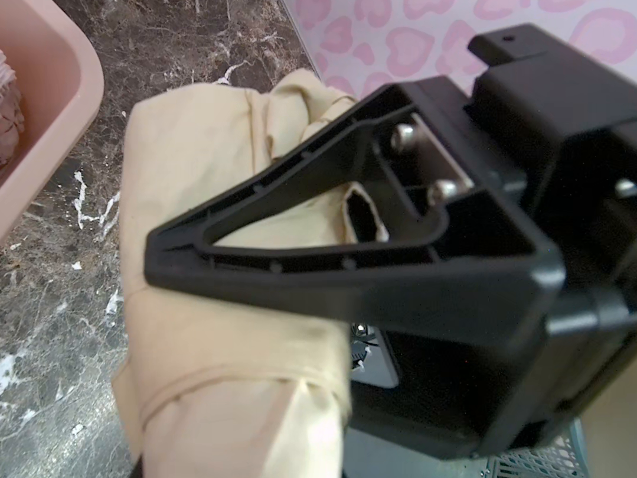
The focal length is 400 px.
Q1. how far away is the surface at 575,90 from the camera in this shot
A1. 10.2 cm

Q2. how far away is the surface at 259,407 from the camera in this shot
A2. 7.3 cm

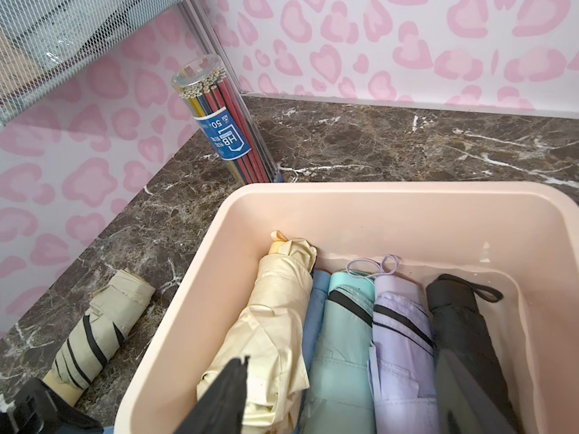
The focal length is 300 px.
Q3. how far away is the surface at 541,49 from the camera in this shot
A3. 37.7 cm

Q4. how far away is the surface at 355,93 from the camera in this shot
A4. 60.2 cm

